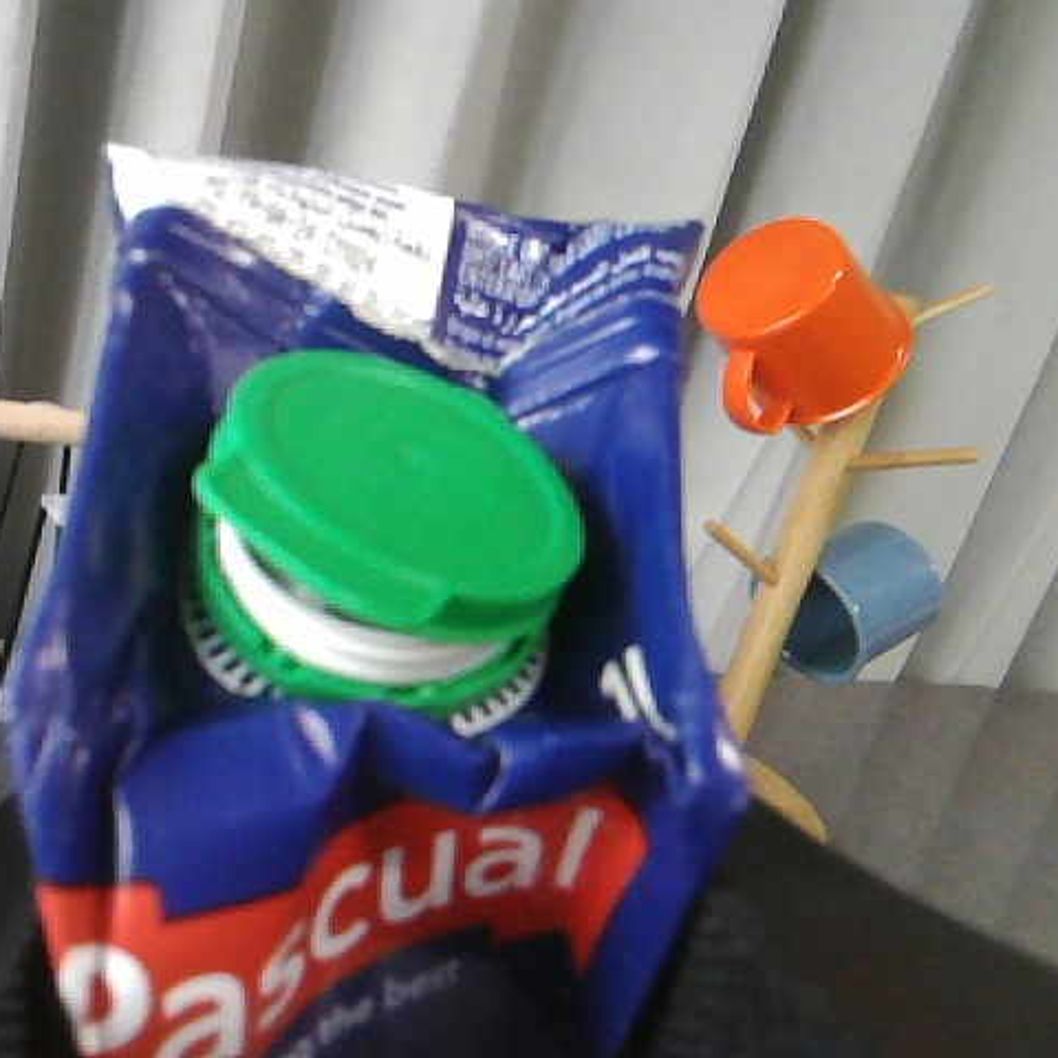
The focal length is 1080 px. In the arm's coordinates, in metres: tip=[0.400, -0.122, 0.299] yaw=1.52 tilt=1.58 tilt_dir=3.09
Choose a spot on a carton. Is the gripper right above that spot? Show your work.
Carton: at (378, 774)
Spot straight below the gripper: (373, 793)
Gap right in the image ≈ -0.007 m
Gap up in the image ≈ -0.038 m
Image right, in the arm's axes = (cos(yaw), sin(yaw)) = (cos(1.52), sin(1.52)) = (0.051, 0.999)
Image up, in the arm's axes = (-sin(yaw), cos(yaw)) = (-0.999, 0.051)
Move = gap right × image right + gap up × image up = -0.007 × (0.051, 0.999) + (-0.038) × (-0.999, 0.051) = (0.038, -0.009) m
Target = tip + move = (0.400, -0.122) + (0.038, -0.009) = (0.438, -0.131) m
Length of the move = √(0.038² + (-0.009)²) = 0.039 m
Lined up (within 0.02 m)? 0.039 ≥ 0.02, so no
